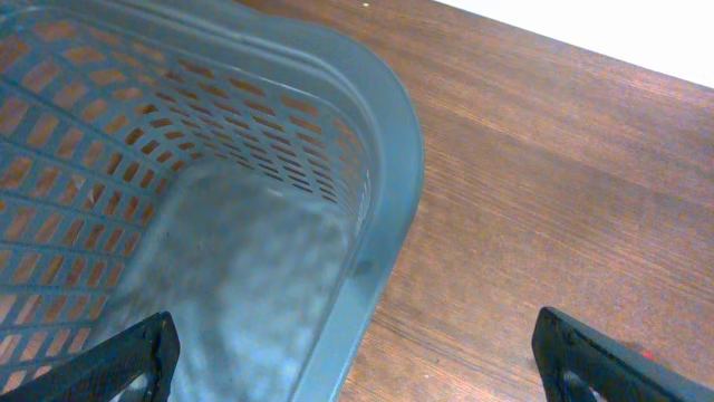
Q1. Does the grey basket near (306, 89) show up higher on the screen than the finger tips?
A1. yes

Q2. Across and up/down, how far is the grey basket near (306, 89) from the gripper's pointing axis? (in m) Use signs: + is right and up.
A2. -0.024, 0.044

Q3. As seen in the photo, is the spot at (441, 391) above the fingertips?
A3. no

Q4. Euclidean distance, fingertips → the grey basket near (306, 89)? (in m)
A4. 0.121

